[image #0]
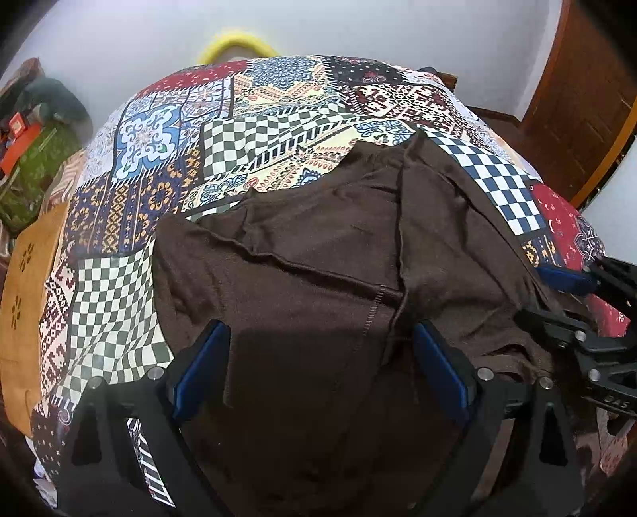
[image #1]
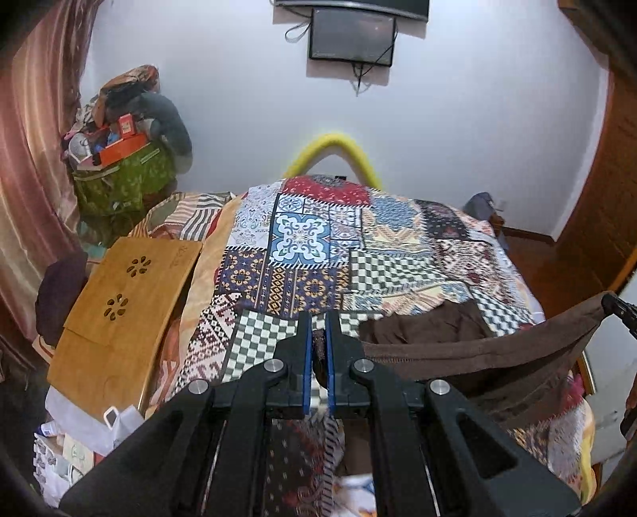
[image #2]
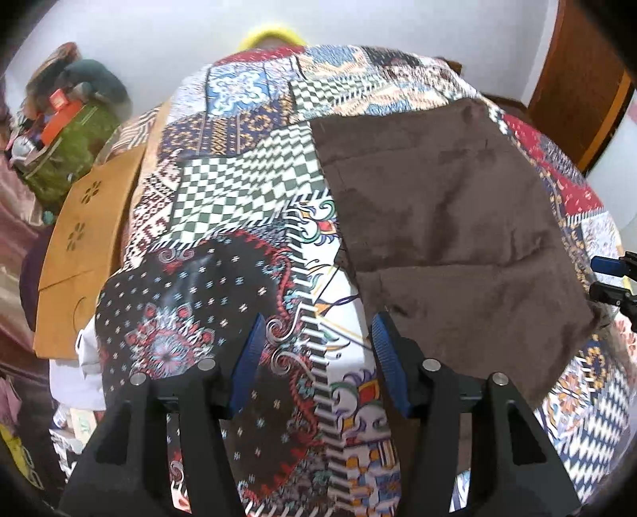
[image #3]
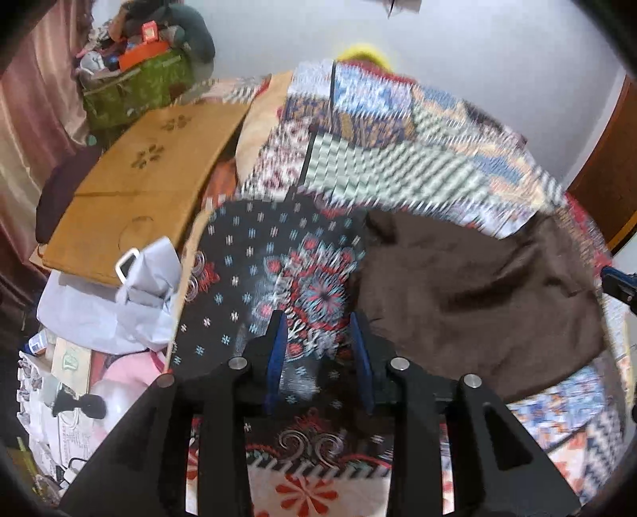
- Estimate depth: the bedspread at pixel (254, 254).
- About 0.194 m.
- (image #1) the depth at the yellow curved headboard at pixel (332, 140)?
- About 1.198 m.
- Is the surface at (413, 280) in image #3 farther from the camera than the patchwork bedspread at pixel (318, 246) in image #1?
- Nope.
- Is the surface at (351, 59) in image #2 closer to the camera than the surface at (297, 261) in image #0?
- Nope.
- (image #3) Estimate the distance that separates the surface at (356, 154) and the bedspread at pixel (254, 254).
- About 0.284 m.
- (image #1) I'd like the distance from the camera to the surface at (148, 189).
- About 1.038 m.
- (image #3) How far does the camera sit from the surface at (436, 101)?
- About 0.520 m.
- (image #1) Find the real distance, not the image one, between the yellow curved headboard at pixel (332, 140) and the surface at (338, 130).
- About 0.068 m.
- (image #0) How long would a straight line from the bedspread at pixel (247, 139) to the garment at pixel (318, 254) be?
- About 0.210 m.
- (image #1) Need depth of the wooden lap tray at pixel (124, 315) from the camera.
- About 0.406 m.
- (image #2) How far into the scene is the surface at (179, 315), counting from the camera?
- About 0.193 m.
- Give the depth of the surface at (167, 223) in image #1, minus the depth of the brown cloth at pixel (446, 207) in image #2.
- 0.504 m.
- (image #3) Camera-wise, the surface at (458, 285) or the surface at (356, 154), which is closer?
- The surface at (458, 285).
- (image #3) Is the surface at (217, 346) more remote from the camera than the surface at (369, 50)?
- Nope.
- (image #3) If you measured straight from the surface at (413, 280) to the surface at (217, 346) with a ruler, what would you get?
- About 0.148 m.
